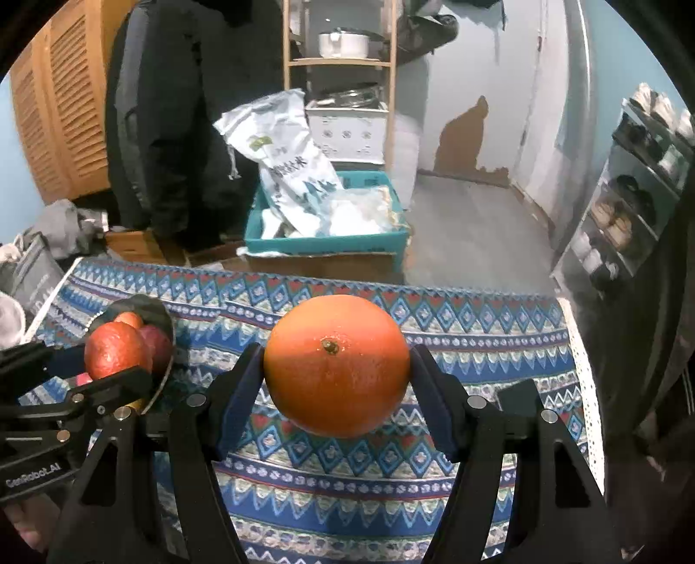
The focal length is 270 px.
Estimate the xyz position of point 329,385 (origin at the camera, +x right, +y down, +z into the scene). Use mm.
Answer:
(-2, 38, 91)

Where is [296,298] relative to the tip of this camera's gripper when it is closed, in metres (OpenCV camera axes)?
(-0.060, -0.010, 0.269)

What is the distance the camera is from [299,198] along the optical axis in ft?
1.881

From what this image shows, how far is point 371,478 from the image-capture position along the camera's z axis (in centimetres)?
24.3

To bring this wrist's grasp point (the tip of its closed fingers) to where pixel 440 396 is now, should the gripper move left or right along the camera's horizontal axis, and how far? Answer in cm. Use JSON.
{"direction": "right", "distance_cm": 3.3}

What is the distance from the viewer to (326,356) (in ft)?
0.309

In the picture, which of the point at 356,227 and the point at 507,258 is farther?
the point at 507,258

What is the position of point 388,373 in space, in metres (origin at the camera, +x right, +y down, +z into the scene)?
(0.020, 0.035, 0.096)

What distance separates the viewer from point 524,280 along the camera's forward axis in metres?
0.924

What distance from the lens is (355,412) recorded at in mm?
92

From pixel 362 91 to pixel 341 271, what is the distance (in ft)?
1.847

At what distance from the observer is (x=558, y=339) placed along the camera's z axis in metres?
0.324

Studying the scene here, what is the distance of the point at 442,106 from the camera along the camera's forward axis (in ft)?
3.921

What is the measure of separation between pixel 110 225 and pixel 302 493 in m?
1.208

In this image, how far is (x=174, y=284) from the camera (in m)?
0.426

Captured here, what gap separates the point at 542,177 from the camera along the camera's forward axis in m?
1.176

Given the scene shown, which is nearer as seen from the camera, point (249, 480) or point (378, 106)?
point (249, 480)

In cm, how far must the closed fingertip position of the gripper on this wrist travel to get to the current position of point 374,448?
22.1

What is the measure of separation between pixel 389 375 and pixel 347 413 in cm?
2.2

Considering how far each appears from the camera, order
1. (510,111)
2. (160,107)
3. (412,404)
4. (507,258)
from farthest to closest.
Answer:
1. (510,111)
2. (507,258)
3. (160,107)
4. (412,404)

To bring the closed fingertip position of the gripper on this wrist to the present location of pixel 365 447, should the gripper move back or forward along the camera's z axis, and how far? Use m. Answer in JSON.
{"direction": "forward", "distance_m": 0.144}

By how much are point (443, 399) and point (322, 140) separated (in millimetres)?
743

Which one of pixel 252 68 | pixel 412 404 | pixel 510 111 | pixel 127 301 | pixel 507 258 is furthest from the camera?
pixel 510 111

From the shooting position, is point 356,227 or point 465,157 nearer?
point 356,227

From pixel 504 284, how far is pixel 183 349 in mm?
1068

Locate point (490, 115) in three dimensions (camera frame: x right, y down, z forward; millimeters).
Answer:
(914, -980, 1166)

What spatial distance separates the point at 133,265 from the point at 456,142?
1.672m
